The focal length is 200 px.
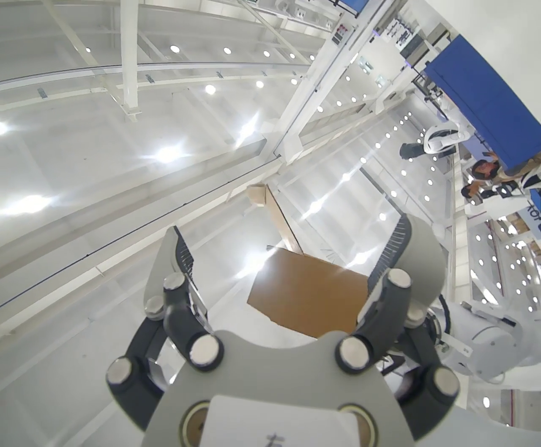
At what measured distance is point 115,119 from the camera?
3565 mm

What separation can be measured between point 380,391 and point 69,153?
485.3cm

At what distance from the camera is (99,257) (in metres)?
3.158

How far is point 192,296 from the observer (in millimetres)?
81

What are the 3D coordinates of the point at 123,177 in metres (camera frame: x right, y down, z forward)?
(-2.952, -0.699, 3.568)

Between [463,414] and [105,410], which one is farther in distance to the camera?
[105,410]

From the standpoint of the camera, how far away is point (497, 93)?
2.678 ft

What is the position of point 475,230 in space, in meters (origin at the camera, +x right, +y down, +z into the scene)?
(5.867, 0.480, 6.043)

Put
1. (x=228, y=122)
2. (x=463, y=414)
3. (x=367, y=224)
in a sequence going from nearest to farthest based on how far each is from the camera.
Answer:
(x=463, y=414)
(x=228, y=122)
(x=367, y=224)

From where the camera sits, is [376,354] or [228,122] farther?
[228,122]

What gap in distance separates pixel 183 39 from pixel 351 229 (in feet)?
21.042

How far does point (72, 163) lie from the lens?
10.151 ft

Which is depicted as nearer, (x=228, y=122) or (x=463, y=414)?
(x=463, y=414)

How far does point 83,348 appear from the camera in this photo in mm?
3045

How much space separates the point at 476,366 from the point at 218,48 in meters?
6.845

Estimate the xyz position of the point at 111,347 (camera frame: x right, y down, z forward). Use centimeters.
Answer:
(-298.5, 231.4, 320.0)

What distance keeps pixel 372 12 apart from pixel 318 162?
352.7 cm

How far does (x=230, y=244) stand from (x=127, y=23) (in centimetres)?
386.2

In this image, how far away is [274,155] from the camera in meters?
5.641

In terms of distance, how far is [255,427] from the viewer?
4.4cm

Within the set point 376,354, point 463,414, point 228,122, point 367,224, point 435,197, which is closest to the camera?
point 376,354

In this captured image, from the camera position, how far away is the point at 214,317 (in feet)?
12.667

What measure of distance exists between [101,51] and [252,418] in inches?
227.68
